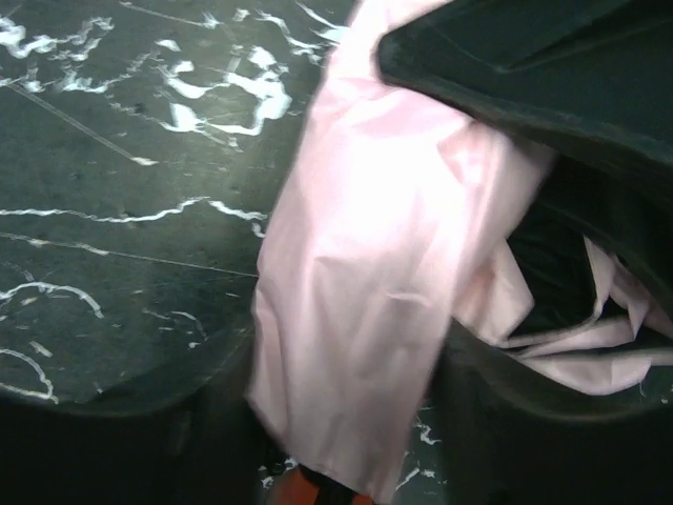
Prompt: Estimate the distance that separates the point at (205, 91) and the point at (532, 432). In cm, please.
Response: 14.4 centimeters

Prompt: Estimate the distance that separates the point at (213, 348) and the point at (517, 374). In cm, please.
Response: 6.5 centimeters

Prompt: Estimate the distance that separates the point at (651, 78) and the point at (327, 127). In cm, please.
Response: 7.2 centimeters

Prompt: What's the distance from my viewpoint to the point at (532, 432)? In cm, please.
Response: 6.0 centimeters

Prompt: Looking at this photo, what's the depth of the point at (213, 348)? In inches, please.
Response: 4.1 inches

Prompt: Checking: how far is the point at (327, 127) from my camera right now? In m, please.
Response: 0.120 meters

